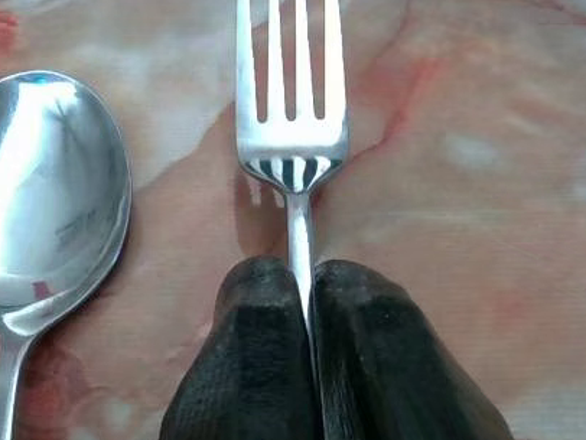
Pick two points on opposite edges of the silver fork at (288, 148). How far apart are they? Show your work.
Actual size ≈ 2.6 cm
Opposite edges: (237, 148), (347, 148)
Size in pixels = 347 - 237 = 110 px
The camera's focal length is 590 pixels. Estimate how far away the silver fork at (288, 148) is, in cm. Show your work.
Depth = focal length · actual size / size in pixels = 590 · 2.6 / 110 = 13.9 cm
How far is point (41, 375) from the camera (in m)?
0.111
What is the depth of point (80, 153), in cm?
11.9
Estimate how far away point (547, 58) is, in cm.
15.8
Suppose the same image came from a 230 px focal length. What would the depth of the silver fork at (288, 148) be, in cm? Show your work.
Depth = focal length · actual size / size in pixels = 230 · 2.6 / 110 = 5.4 cm
